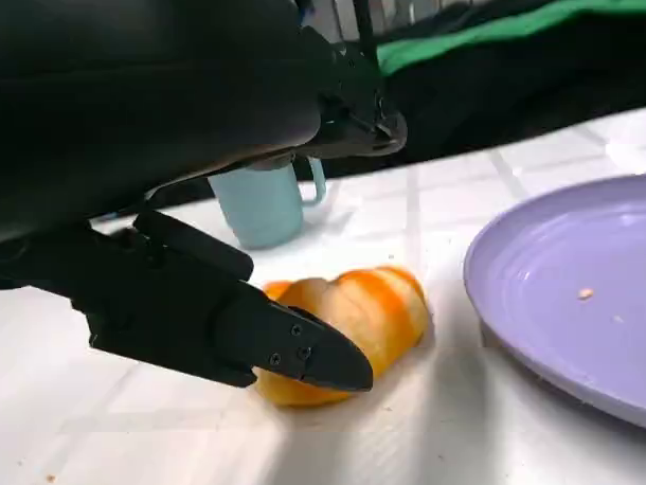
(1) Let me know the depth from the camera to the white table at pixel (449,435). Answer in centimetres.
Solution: Its depth is about 16.4 centimetres.
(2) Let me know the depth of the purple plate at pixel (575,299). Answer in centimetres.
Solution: Its depth is about 20.3 centimetres.
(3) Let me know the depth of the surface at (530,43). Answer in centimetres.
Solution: Its depth is about 63.8 centimetres.
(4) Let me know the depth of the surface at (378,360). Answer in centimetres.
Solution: Its depth is about 18.3 centimetres.
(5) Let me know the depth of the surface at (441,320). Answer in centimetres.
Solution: Its depth is about 22.9 centimetres.
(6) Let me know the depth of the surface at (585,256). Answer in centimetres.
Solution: Its depth is about 22.5 centimetres.
